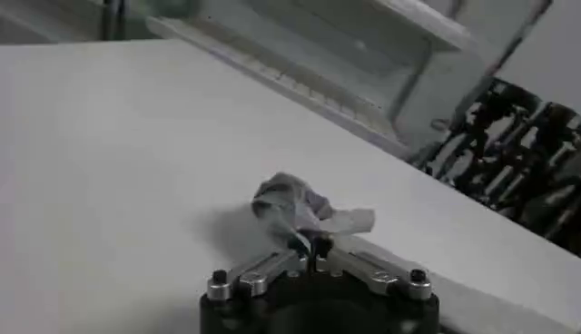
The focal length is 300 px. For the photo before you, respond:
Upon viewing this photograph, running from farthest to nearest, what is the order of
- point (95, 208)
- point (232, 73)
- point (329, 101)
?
1. point (329, 101)
2. point (232, 73)
3. point (95, 208)

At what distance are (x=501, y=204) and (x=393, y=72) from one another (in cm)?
75.7

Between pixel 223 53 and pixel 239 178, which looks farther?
pixel 223 53

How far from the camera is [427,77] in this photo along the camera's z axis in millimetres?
1190

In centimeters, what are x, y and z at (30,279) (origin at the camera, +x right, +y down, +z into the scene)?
(-13.8, 5.7, 15.7)

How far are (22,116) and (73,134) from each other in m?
0.04

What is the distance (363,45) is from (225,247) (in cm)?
118.2

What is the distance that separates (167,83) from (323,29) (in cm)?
94.3

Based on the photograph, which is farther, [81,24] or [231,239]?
[81,24]

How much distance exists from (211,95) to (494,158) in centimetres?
110.7

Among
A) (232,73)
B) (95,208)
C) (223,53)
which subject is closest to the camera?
(95,208)

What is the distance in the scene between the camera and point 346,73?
1.27 m

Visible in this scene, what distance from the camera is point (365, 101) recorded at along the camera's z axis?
1296 mm

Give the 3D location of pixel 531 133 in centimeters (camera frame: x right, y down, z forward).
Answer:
(93.7, -14.5, 115.8)

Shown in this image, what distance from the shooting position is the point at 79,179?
0.22 metres

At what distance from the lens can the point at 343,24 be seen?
118.5 cm

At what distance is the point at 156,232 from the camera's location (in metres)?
0.22

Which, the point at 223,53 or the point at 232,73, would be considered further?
the point at 223,53

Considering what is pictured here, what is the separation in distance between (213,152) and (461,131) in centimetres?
109.7

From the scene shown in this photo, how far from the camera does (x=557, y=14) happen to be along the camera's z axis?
4.280 ft

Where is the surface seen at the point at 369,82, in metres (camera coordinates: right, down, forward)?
(0.334, -0.378, 1.272)

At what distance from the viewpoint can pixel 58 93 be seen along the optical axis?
29.5cm

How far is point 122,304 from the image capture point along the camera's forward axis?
167 mm
